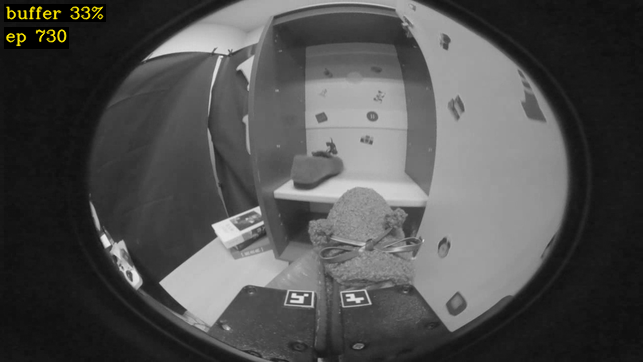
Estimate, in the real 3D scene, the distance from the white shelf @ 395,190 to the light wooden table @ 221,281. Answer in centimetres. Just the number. 65.4
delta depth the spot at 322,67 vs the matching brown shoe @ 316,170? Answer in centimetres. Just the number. 7.0
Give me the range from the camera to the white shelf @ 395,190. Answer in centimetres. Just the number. 36.4
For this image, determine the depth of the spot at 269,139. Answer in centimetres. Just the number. 34.3
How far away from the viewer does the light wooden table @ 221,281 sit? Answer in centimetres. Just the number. 39.7
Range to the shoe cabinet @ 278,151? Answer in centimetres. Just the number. 39.2
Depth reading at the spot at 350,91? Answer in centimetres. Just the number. 47.3
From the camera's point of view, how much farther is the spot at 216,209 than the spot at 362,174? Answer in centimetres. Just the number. 36.4
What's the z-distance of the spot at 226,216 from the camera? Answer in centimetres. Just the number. 96.9
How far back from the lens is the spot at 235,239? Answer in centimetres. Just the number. 49.0
